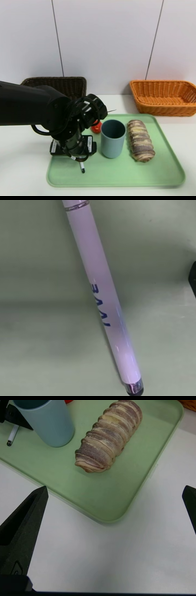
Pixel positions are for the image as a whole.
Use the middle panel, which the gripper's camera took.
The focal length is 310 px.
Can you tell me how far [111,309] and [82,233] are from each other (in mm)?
34

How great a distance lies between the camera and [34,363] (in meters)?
0.142

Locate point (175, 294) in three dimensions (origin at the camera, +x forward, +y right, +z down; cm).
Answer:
(13.7, 3.2, -0.2)

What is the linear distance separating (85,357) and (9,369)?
36mm

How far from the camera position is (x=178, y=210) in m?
0.122

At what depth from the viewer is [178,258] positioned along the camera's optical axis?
0.428 ft

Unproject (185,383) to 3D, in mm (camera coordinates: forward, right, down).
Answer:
(157, 41, 41)

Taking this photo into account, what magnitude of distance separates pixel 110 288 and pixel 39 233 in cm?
3.7

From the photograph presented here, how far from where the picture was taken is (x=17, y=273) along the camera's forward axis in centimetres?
12.3

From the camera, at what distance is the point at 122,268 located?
0.129 metres

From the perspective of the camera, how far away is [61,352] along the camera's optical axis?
0.141 meters

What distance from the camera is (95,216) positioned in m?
0.119

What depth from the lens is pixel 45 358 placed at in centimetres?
14.2

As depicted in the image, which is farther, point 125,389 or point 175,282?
point 125,389

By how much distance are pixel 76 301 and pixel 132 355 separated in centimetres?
3.5

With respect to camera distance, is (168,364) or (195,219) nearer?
(195,219)
